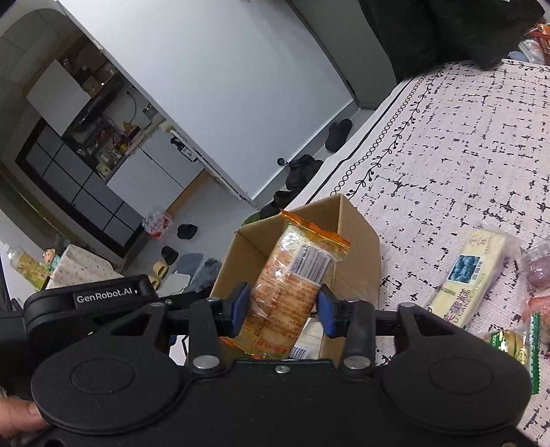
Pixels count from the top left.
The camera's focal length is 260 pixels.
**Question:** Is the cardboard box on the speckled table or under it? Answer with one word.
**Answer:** On

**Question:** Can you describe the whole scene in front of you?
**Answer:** You are holding a packaged item by an open cardboard box on a white, dark-speckled table, with more wrapped items lying to the right. Beyond the table, several dark shoes are on the grey floor beside a pale wall. The room appears tilted, with cabinets and a dark tiled panel at the left.

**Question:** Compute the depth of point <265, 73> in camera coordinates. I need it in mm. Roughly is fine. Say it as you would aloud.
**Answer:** one thousand one hundred twenty-seven millimetres

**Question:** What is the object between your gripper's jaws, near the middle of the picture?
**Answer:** It is a shiny orange packet with a barcode on it.

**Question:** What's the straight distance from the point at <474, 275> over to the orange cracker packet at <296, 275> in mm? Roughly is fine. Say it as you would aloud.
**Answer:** one hundred fifty-two millimetres

